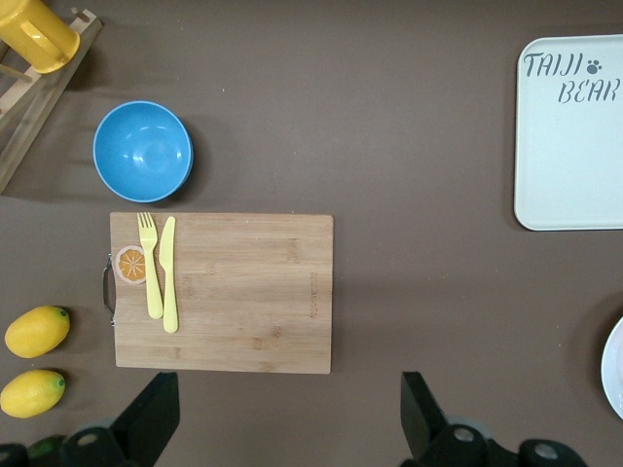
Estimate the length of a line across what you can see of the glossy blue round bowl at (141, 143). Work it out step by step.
True size ≈ 13.5 cm
Opposite edges: (143, 101), (143, 201)
Size in the image = 201 − 101 = 100 px
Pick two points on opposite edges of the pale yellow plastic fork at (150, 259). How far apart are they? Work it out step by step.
True size ≈ 16.0 cm
Opposite edges: (146, 212), (156, 318)
Size in the image = √((156 − 146)² + (318 − 212)²) = 106 px
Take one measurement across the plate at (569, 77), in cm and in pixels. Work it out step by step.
True size ≈ 27.1 cm
Opposite edges: (568, 37), (568, 229)
Size in the image = 229 − 37 = 192 px
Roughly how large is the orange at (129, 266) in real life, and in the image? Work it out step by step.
True size ≈ 5.6 cm
Opposite edges: (128, 246), (130, 283)
Size in the image = √((130 − 128)² + (283 − 246)²) = 37 px
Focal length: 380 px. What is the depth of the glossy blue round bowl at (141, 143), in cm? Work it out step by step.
Distance from the camera = focal length × true size ÷ size in the image = 380 × 13.5 ÷ 100 = 51.3 cm
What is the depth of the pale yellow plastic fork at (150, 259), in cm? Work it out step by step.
Distance from the camera = focal length × true size ÷ size in the image = 380 × 16.0 ÷ 106 = 57.4 cm
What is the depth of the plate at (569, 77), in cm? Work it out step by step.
Distance from the camera = focal length × true size ÷ size in the image = 380 × 27.1 ÷ 192 = 53.6 cm
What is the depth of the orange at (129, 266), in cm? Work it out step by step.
Distance from the camera = focal length × true size ÷ size in the image = 380 × 5.6 ÷ 37 = 57.5 cm
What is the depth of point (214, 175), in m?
0.558
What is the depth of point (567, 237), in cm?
54.9
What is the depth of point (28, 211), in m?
0.573
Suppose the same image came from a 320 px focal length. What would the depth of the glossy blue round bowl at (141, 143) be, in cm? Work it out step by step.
Distance from the camera = focal length × true size ÷ size in the image = 320 × 13.5 ÷ 100 = 43.2 cm
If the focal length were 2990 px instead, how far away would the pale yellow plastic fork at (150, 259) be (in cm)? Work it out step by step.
Distance from the camera = focal length × true size ÷ size in the image = 2990 × 16.0 ÷ 106 = 451.3 cm
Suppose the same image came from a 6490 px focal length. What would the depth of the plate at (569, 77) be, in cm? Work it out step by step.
Distance from the camera = focal length × true size ÷ size in the image = 6490 × 27.1 ÷ 192 = 916.0 cm
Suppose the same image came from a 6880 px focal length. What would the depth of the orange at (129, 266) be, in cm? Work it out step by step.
Distance from the camera = focal length × true size ÷ size in the image = 6880 × 5.6 ÷ 37 = 1041.3 cm
